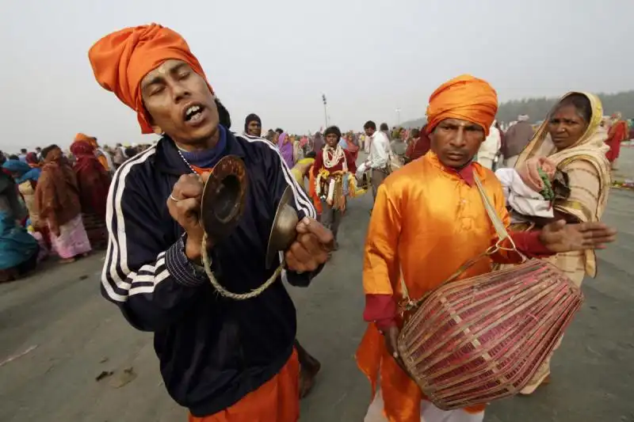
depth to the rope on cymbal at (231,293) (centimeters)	83.2
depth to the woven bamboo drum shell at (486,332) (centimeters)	97.2
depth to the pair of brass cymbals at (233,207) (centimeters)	79.5
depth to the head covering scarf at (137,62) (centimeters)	93.7
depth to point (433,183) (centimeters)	124.0
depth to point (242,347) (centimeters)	102.6
